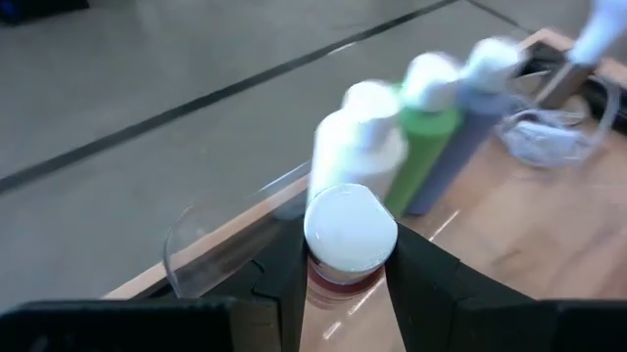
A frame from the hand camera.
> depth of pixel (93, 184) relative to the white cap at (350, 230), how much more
1.145 m
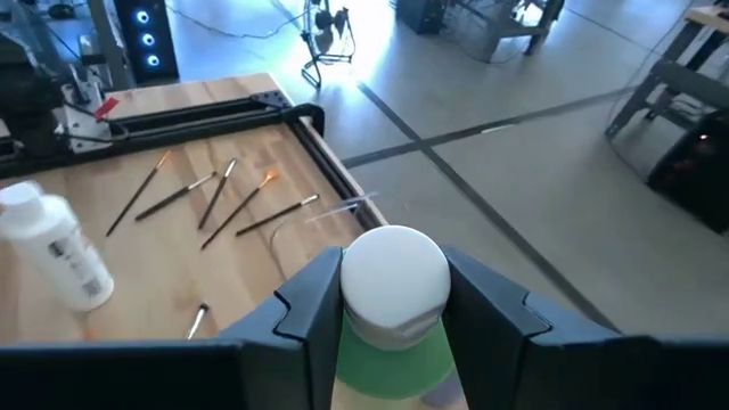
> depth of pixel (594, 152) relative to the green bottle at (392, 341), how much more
2.299 m
